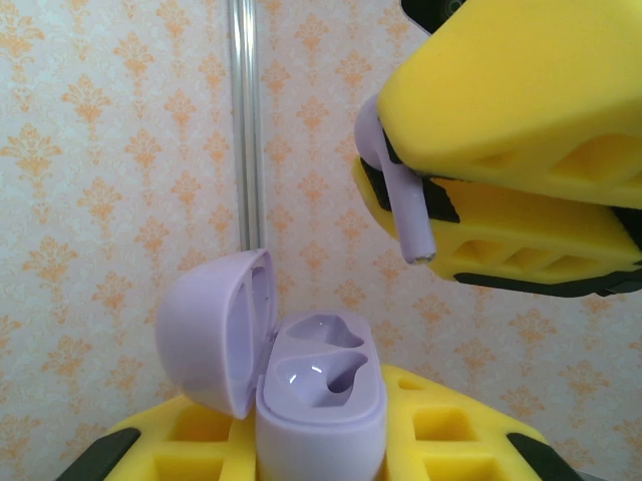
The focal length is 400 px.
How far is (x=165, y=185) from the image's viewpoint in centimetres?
58.1

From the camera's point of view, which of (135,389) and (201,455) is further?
(135,389)

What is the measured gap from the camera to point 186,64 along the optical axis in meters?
0.588

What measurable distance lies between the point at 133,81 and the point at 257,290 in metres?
0.539

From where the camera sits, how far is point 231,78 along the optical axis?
67.3cm

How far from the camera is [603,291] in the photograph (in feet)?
0.330

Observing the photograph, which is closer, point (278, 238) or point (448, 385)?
point (448, 385)

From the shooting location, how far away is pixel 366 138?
0.072 meters

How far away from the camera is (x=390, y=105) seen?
0.206ft

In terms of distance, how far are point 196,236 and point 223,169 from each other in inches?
5.01

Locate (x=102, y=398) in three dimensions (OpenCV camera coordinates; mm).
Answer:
(-289, 213, 530)

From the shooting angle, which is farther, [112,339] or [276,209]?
[276,209]

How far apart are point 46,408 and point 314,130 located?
534 mm

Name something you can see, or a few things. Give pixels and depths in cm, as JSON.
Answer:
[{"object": "case", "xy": [319, 386], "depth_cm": 6.7}]

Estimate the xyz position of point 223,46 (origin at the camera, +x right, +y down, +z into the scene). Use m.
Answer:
(-0.154, -0.323, 0.649)

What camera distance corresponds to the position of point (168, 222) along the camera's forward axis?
1.951 feet

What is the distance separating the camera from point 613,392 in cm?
52.5
